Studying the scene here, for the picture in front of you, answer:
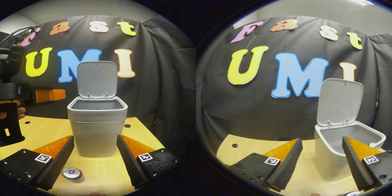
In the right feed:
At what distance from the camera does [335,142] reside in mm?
340

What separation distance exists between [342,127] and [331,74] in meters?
0.452

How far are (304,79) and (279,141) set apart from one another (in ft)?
1.927

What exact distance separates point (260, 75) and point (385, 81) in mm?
1117

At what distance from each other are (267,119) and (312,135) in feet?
1.237

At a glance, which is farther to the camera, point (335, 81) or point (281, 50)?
point (281, 50)

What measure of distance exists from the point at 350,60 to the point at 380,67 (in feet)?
1.359

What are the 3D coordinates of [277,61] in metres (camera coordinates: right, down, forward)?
(-0.130, -0.274, 0.543)

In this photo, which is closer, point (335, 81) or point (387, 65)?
point (335, 81)

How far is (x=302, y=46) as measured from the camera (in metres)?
0.540

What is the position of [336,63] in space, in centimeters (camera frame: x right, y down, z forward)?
(32.3, -32.4, 58.6)

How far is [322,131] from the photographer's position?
0.317 m

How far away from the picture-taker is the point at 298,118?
60.9 centimetres

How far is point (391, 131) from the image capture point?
14.22 inches

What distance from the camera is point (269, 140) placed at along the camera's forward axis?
614mm

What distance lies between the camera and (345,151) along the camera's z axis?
3.49 inches

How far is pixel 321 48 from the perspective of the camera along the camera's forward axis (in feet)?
1.823

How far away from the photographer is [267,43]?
51.3 cm

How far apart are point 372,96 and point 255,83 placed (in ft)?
3.451

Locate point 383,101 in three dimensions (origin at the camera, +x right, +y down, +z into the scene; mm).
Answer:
(864, 38, 515)

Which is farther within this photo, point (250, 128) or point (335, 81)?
point (250, 128)
